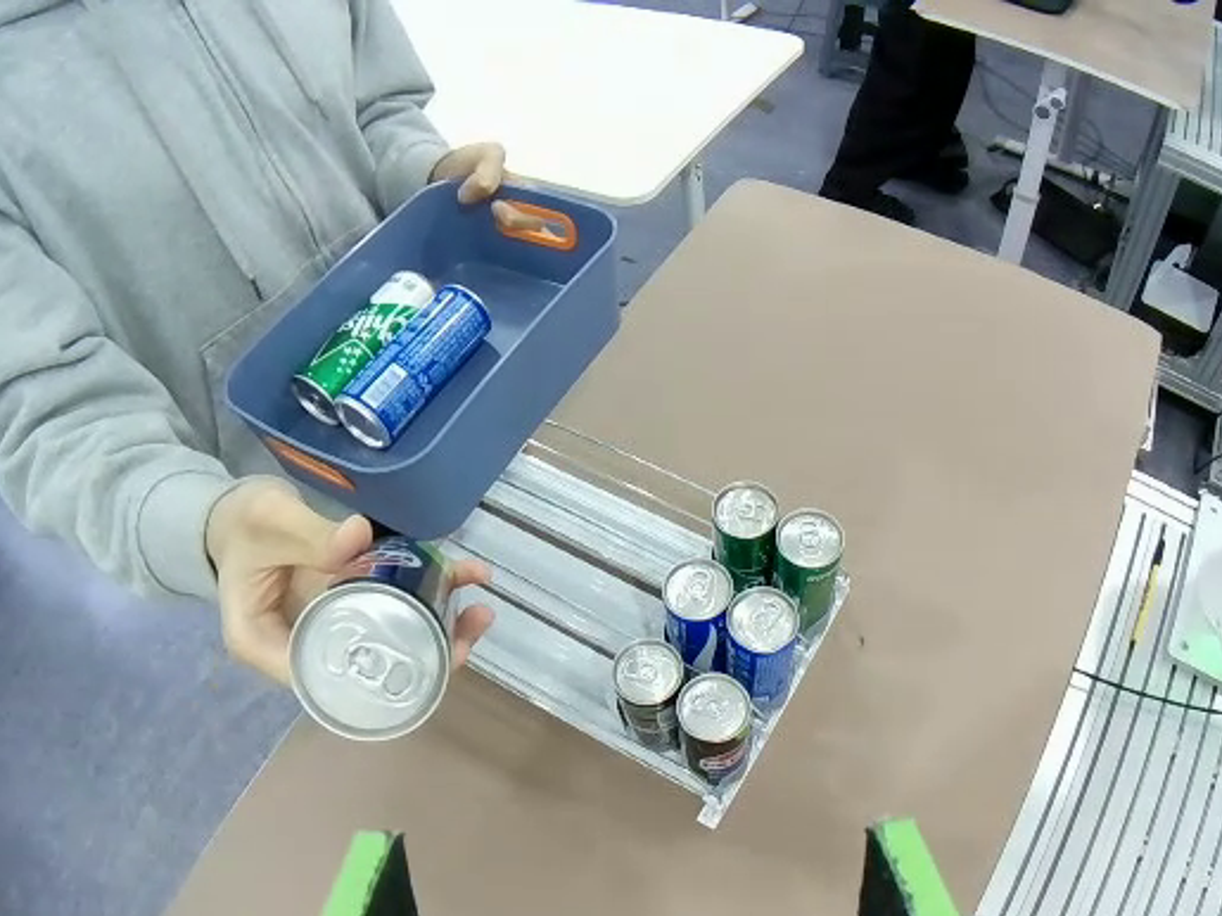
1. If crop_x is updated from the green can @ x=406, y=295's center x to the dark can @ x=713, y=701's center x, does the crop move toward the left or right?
right
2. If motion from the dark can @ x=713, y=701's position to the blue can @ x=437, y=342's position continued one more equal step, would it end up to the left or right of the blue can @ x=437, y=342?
left
